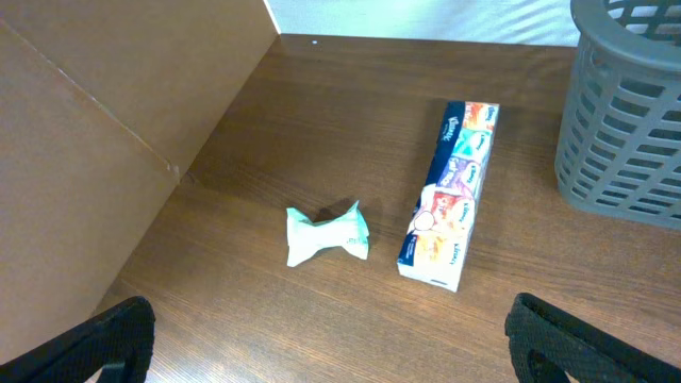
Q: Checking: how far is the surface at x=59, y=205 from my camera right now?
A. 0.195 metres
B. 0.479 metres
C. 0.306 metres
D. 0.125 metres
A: B.
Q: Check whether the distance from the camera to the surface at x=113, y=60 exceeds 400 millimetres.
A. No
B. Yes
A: B.
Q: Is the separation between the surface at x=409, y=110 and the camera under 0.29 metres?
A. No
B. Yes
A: A.
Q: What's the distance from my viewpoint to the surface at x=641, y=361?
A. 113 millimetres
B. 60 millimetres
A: B.
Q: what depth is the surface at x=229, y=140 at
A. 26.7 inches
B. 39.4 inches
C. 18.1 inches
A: A.
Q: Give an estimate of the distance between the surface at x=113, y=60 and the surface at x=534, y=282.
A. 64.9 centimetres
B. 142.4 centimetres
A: A.
